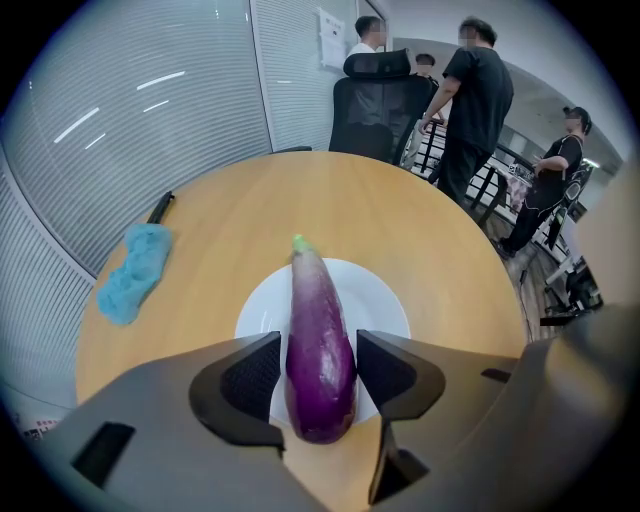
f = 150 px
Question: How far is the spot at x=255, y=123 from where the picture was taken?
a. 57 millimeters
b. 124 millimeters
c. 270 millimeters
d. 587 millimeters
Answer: d. 587 millimeters

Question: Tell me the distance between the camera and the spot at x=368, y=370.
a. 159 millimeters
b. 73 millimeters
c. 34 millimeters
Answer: b. 73 millimeters

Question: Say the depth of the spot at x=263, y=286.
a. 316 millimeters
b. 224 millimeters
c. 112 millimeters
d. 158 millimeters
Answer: d. 158 millimeters

